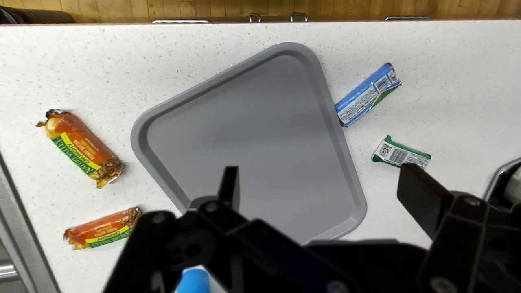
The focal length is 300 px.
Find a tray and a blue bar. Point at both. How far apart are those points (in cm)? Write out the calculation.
Tray: at (252, 142), depth ≈ 49.0 cm
Blue bar: at (366, 95), depth ≈ 48.4 cm
Offset in the image plane ≈ 20.1 cm
Depth offset = 49.0 - 48.4 = 0.6 cm
Total distance = √(offset in the image plane² + depth offset²) = √(20.1² + 0.6²) = 20.1 cm
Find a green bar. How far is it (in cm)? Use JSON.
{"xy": [401, 153], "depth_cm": 55.5}
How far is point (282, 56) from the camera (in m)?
0.44
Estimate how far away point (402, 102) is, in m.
0.53
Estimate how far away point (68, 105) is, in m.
0.40
